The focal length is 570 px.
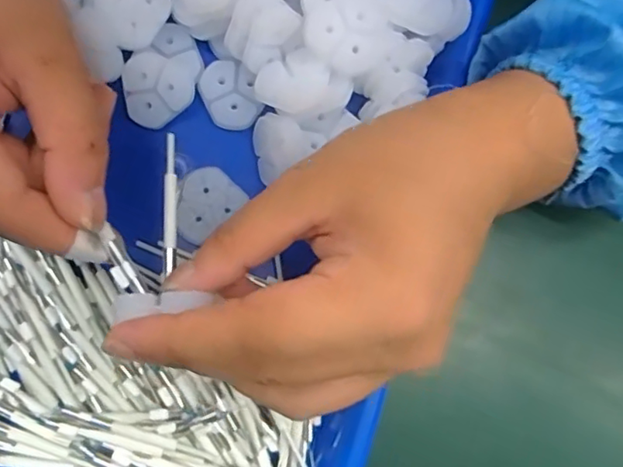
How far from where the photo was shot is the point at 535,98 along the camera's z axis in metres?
0.220

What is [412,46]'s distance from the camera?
10.70 inches

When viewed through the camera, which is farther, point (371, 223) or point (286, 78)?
point (286, 78)

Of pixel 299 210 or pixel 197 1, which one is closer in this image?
pixel 299 210

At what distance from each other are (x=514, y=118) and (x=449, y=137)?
0.096ft

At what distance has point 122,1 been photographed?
259 millimetres

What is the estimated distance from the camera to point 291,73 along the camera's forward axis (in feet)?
0.863

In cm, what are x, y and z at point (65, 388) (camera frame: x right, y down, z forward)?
(-11.3, 6.9, 25.4)

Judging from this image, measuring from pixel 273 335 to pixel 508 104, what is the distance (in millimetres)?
125

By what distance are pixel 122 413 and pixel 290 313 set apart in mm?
125

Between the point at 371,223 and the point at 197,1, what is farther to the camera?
the point at 197,1

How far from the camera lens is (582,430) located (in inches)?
11.91

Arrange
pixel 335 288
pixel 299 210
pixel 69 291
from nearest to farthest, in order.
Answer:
pixel 335 288 → pixel 299 210 → pixel 69 291

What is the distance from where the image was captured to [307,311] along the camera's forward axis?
0.173 metres

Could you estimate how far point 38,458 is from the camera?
0.809 feet

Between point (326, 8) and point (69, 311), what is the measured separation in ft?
0.607

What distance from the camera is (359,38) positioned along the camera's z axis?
254mm

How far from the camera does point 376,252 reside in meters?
0.181

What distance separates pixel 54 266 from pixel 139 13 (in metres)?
0.131

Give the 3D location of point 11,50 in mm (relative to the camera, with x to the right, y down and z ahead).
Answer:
(-100, -61, 171)

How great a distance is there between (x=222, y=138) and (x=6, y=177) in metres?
0.138

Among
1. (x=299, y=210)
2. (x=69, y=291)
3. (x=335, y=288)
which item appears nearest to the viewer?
(x=335, y=288)

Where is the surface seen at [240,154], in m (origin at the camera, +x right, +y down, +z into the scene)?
(-0.038, -0.042, 0.292)
